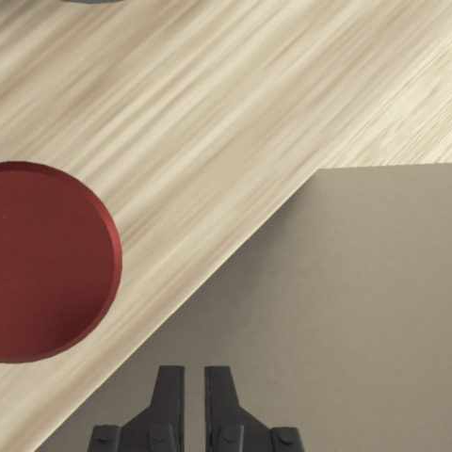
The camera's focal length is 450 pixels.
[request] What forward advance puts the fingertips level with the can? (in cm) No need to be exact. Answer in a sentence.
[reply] Ignoring sideways offset, the can is ahead of the fingertips along the gripper's pointing direction by 5 cm.
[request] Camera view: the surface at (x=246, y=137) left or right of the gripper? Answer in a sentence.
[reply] Aligning the TCP with the surface at (x=246, y=137) requires a shift to the right.
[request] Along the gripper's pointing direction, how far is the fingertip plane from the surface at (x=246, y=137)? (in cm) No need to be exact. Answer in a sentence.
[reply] The surface at (x=246, y=137) lies ahead of the gripper tips, along the gripper axis, by 13 cm.
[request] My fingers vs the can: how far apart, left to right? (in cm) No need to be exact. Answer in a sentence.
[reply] Lining my fingers up with the can takes a sideways move of 7 cm to the left.
